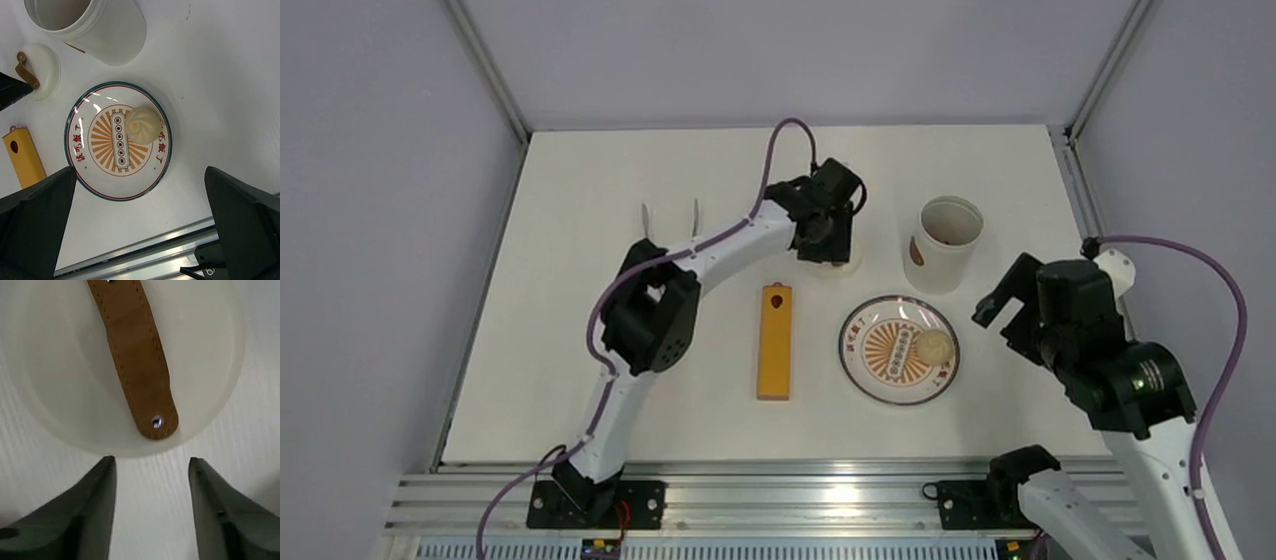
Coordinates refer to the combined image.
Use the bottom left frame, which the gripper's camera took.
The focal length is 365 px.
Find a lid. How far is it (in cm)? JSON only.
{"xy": [65, 379], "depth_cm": 17.4}
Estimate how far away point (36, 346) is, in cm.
16.7
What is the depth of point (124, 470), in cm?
19.6
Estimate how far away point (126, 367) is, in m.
0.147
